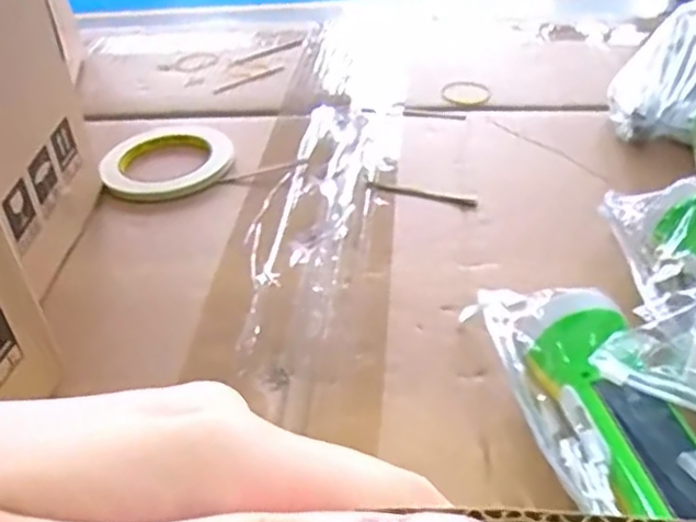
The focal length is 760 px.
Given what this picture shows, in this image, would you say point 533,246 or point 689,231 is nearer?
point 689,231

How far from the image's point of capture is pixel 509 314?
0.418 m

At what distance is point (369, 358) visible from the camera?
0.431 m

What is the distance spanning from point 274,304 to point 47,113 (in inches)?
11.42

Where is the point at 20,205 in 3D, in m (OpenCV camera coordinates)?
(-0.210, -0.035, 0.482)

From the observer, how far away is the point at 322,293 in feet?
1.587

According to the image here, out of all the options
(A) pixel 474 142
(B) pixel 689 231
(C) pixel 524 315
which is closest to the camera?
(C) pixel 524 315

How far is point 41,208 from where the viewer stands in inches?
19.97

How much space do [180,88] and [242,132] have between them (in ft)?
0.487

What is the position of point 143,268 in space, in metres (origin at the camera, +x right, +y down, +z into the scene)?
(-0.141, 0.005, 0.520)

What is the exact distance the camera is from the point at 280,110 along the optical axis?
72.8 centimetres

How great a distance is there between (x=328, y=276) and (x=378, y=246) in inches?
1.90

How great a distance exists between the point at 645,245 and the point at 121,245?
35.7 cm

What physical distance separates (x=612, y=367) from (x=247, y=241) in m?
0.284

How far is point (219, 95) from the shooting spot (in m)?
0.764

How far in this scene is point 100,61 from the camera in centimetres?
85.7

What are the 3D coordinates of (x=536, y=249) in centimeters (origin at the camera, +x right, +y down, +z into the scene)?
(12.7, -0.8, 51.9)

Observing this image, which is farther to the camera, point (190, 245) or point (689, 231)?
point (190, 245)

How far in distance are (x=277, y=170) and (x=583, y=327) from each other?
0.317m

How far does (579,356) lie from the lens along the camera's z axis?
36.5 centimetres

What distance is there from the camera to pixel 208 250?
542mm

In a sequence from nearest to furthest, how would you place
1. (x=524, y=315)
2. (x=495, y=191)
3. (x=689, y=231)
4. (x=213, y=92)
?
(x=524, y=315) < (x=689, y=231) < (x=495, y=191) < (x=213, y=92)

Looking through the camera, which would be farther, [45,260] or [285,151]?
[285,151]
